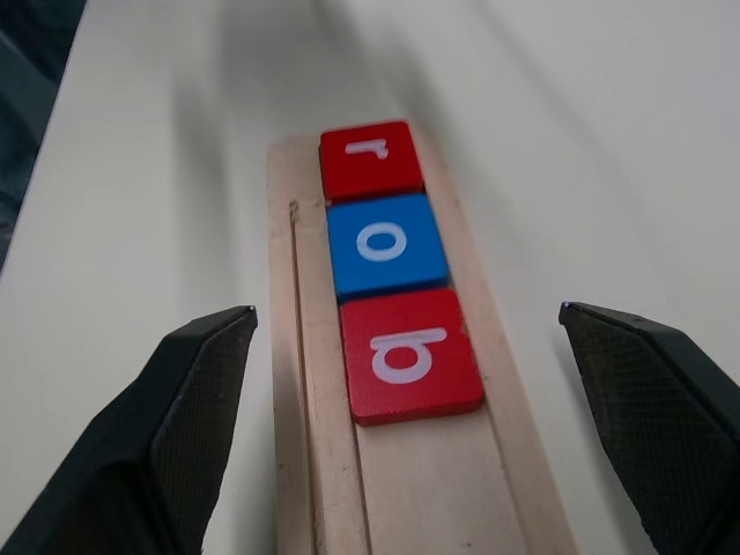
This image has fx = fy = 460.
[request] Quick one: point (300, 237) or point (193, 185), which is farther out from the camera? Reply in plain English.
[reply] Point (193, 185) is the farther one.
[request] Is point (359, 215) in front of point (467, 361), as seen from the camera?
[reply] nope
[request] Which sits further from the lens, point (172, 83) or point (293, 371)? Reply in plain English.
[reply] Probably point (172, 83).
